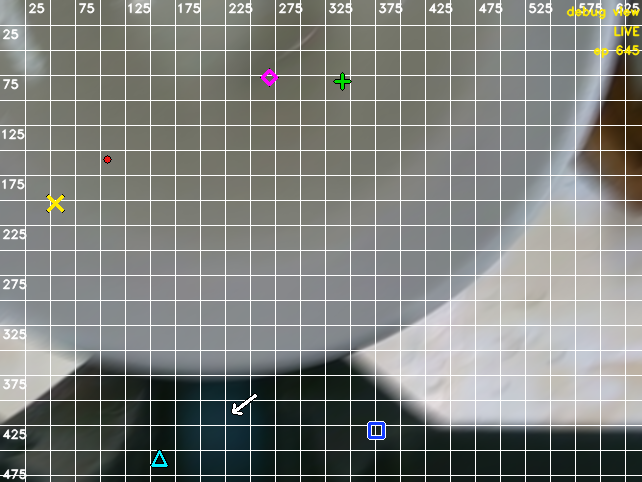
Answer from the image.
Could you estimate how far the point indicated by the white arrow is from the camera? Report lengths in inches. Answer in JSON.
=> {"answer_in": 4}
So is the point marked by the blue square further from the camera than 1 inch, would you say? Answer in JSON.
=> {"answer": true}
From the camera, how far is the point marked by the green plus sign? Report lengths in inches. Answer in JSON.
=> {"answer_in": 5}
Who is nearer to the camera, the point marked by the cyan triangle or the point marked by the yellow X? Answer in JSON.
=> {"answer": "point marked by the cyan triangle"}
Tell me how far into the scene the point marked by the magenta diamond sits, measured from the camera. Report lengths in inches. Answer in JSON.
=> {"answer_in": 5}
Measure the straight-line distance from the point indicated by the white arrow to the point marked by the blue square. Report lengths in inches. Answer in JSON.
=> {"answer_in": 1}
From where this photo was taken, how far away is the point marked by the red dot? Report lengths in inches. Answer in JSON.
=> {"answer_in": 4}
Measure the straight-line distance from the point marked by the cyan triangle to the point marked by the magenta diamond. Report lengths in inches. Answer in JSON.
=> {"answer_in": 3}
